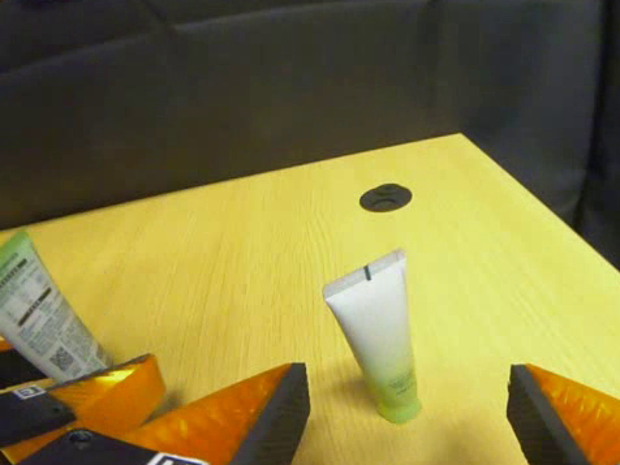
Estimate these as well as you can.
Query: From the viewpoint of this shot, is the point at <305, 246> under 60 centimeters away? True or false?
Result: true
Query: How far from the camera would you say the point at <472, 214> is? A rough figure will do.
Result: 36 centimeters
Query: Taking the point at <341, 343> as the reference, how far behind it is the point at <360, 133> in depth? A rough figure will do.
Result: 24 centimeters
Query: the depth at the point at <384, 140>? A rough figure will do.
Result: 52 centimeters
Query: Please give distance of the point at <305, 246> from the point at <490, 224>. A rough figure will do.
Result: 17 centimeters
Query: does the point at <166, 293> sit further than 20 centimeters away from the lens
True or false?
Result: true
Query: Checking: how far is the point at <490, 224> from my camera right now? A rough figure will do.
Result: 34 centimeters
Query: What's the 3D distance the point at <384, 140> to the point at <341, 343>? A rough figure will do.
Result: 34 centimeters
